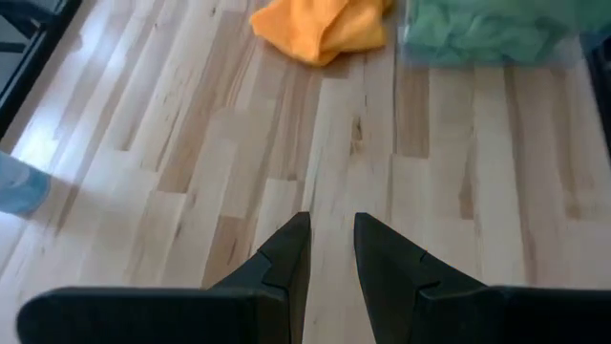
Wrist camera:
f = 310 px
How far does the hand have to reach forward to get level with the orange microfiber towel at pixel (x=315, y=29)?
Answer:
32.5 centimeters
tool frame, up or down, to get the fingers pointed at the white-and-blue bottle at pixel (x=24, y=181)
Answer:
Down
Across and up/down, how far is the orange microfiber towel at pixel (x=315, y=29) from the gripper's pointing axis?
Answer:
Left: 0.2 centimeters, up: 9.5 centimeters
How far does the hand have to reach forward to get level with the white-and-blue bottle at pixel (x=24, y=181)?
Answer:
21.7 centimeters
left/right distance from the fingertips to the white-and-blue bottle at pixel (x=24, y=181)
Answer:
Left: 32.3 centimeters
